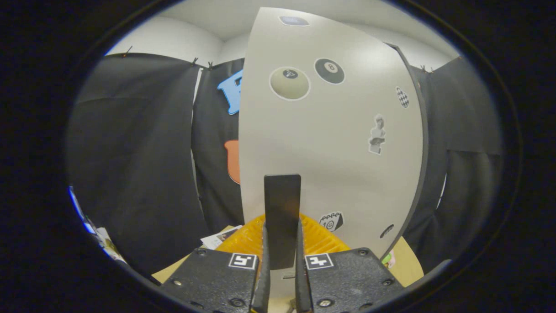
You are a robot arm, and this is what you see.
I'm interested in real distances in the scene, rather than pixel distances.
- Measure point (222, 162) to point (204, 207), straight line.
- Around 48.7 cm, point to point.
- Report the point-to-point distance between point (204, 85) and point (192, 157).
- 71.7 cm or so.
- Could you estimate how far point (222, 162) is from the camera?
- It's 102.1 cm away.
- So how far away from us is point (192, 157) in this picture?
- Its depth is about 106.8 cm.
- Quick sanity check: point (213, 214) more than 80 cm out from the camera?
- yes
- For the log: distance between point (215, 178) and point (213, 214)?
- Just about 35.6 cm.
